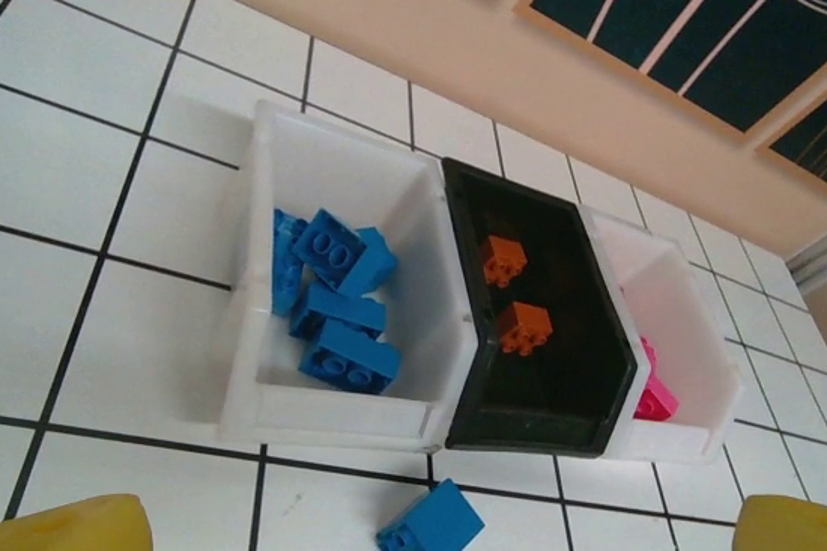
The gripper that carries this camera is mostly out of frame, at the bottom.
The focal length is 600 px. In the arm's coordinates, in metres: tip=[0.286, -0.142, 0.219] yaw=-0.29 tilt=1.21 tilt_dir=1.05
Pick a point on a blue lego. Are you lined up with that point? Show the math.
Blue lego: at (436, 529)
Going straight down, the gripper lands: below the picture
Gap right in the picture ≈ 0.107 m
Gap up in the picture ≈ 0.071 m
Picture right, in the arm's axes = (cos(yaw), sin(yaw)) = (cos(-0.29), sin(-0.29)) = (0.958, -0.286)
Picture up, in the arm's axes = (-sin(yaw), cos(yaw)) = (0.286, 0.958)
Move = gap right × picture right + gap up × picture up = 0.107 × (0.958, -0.286) + 0.071 × (0.286, 0.958) = (0.123, 0.037) m
Target = tip + move = (0.286, -0.142) + (0.123, 0.037) = (0.409, -0.105) m
Length of the move = √(0.123² + 0.037²) = 0.128 m
Lined up (within 0.02 m)? 0.128 ≥ 0.02, so no
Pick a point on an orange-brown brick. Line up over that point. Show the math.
Orange-brown brick: at (527, 330)
Going straight down, the gripper lands: below the picture
Gap right in the picture ≈ 0.175 m
Gap up in the picture ≈ 0.217 m
Picture right, in the arm's axes = (cos(yaw), sin(yaw)) = (cos(-0.29), sin(-0.29)) = (0.958, -0.286)
Picture up, in the arm's axes = (-sin(yaw), cos(yaw)) = (0.286, 0.958)
Move = gap right × picture right + gap up × picture up = 0.175 × (0.958, -0.286) + 0.217 × (0.286, 0.958) = (0.230, 0.158) m
Target = tip + move = (0.286, -0.142) + (0.230, 0.158) = (0.516, 0.016) m
Length of the move = √(0.230² + 0.158²) = 0.279 m
Lined up before moving (within 0.02 m)? 0.279 ≥ 0.02, so no
